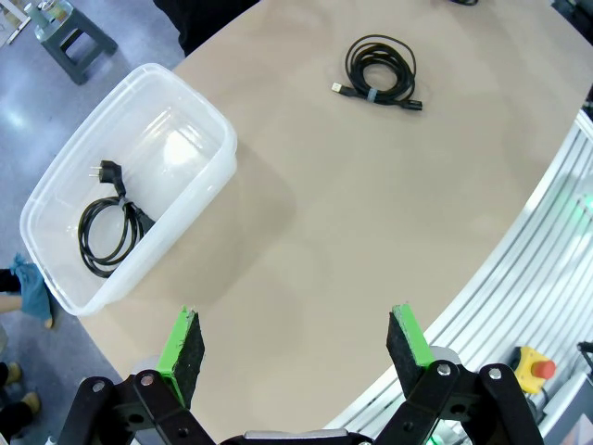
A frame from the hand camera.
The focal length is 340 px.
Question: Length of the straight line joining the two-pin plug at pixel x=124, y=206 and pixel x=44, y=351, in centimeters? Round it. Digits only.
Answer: 161

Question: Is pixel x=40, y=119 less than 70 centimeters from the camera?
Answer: no

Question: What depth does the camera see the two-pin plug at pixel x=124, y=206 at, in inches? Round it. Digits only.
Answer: 18

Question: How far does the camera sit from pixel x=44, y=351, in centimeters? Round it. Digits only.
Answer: 138

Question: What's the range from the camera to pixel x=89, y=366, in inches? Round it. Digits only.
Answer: 53

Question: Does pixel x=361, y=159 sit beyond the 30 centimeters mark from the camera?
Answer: yes

